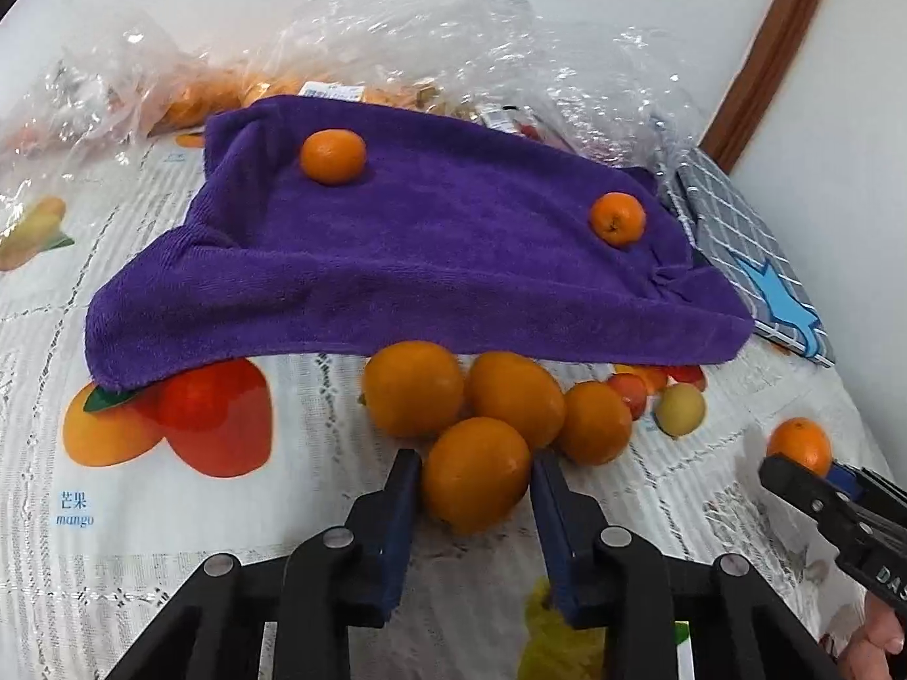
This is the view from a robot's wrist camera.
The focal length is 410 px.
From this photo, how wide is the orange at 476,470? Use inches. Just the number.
1.1
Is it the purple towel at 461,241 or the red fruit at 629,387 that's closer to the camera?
red fruit
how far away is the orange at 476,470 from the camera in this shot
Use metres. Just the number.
0.106
